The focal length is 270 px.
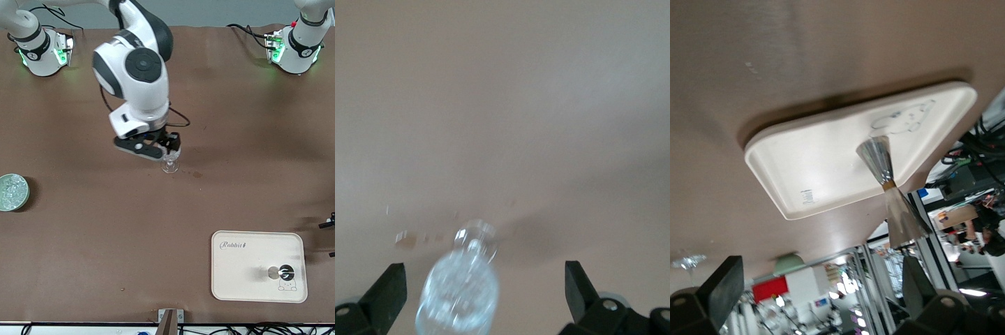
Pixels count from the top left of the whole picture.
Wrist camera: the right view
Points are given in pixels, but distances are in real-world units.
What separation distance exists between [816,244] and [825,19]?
99.3 cm

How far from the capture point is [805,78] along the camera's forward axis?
0.18 metres

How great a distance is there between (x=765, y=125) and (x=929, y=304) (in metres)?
0.17

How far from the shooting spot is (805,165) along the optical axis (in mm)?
308

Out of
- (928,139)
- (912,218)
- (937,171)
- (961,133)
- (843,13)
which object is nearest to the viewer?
(843,13)

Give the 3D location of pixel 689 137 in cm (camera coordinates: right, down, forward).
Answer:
(-10.9, -2.2, 19.9)

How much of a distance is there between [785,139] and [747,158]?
0.04 meters

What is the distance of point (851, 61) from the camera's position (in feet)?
0.59

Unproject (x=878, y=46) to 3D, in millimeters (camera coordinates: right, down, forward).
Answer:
(26, -78, 174)

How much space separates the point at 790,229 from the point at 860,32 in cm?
53.1

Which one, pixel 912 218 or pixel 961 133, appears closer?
pixel 912 218

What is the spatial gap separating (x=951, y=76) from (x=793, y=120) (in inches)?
5.58

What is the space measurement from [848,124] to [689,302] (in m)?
0.19

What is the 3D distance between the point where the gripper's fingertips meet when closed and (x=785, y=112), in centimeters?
11.9

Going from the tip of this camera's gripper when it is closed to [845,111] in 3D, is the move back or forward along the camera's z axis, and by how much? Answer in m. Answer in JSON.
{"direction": "forward", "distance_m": 0.057}

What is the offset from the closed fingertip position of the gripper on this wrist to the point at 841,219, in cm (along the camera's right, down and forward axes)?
(1.9, 7.3, 55.0)

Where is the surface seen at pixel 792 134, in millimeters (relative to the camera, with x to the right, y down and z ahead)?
(-39, -29, 236)

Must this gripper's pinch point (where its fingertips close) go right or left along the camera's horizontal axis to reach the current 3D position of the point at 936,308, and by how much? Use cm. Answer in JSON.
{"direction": "right", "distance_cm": 4.6}

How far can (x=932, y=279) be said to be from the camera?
1.881 feet

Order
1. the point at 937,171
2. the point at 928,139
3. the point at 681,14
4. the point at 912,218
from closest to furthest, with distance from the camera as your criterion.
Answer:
the point at 681,14, the point at 912,218, the point at 928,139, the point at 937,171

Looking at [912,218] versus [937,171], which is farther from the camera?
[937,171]

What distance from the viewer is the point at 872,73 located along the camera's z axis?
19.8 cm

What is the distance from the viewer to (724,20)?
128 millimetres

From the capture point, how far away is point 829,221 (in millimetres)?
669

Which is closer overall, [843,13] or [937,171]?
[843,13]

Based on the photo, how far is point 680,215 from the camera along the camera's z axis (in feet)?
1.10

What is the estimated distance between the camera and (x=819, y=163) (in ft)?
1.03
